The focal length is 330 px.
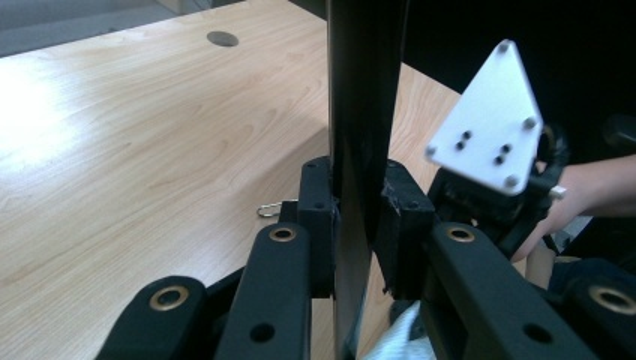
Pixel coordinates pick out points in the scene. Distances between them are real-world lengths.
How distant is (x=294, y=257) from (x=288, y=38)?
1.888 ft

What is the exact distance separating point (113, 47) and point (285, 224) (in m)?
0.471

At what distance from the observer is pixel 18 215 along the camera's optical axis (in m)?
0.251

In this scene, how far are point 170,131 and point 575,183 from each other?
1.250ft

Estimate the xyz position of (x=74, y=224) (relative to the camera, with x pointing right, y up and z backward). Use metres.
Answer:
(-0.195, -0.035, -0.258)

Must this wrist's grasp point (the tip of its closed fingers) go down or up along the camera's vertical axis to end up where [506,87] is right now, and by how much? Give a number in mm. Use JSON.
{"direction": "up", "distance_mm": 56}

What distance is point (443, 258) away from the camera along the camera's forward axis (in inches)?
2.68

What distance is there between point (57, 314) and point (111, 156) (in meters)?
0.148

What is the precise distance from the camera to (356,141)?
3.08 inches

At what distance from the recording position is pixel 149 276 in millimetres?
247

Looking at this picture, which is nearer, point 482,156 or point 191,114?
point 482,156

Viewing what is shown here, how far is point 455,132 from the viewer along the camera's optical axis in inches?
7.55

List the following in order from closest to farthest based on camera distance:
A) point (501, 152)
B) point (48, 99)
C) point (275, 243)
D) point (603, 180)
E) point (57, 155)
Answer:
point (275, 243), point (501, 152), point (603, 180), point (57, 155), point (48, 99)

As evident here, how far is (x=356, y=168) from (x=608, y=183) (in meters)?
0.288

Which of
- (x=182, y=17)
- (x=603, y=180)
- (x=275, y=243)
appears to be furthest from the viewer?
(x=182, y=17)

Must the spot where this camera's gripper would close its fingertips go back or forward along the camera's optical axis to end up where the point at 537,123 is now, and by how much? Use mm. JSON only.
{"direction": "forward", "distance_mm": 64}

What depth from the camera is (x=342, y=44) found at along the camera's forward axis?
6.7 cm

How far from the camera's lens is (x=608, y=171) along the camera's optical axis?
0.265 m

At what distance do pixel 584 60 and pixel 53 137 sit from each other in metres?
1.078

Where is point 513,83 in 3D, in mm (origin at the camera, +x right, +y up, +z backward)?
(115, 57, -189)

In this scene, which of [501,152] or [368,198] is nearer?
[368,198]

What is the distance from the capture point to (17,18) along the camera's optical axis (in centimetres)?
141.6

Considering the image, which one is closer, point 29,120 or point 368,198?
point 368,198

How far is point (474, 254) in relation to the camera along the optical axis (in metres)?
0.067

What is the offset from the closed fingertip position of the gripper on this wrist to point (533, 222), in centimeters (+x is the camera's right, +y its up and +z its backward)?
(12.4, -2.5, -9.0)

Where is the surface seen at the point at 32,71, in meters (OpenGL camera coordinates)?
(-0.315, 0.120, -0.356)

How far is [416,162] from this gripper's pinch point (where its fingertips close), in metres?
0.348
